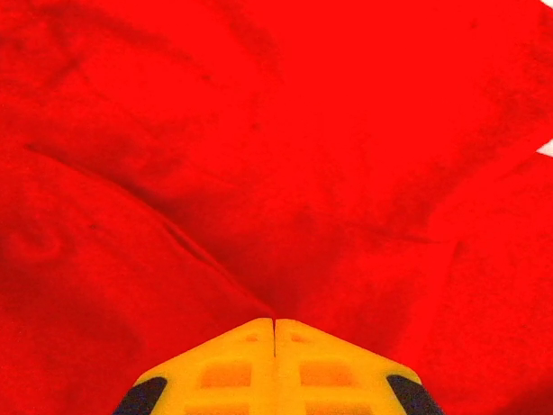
[INFO] estimated 3D distance, the spot at (x=58, y=149) to the spot at (x=67, y=230) (cm): 2.9
[INFO] viewer distance to the spot at (x=114, y=237) (cm): 12.5
[INFO] depth of the spot at (x=64, y=121) (cm): 12.2
[INFO] Euclidean the spot at (x=385, y=141)–the spot at (x=114, y=237) (cm): 10.5
[INFO] camera depth of the spot at (x=58, y=149) (cm): 12.3
[INFO] the spot at (x=276, y=164) distance from lens (cm): 12.9
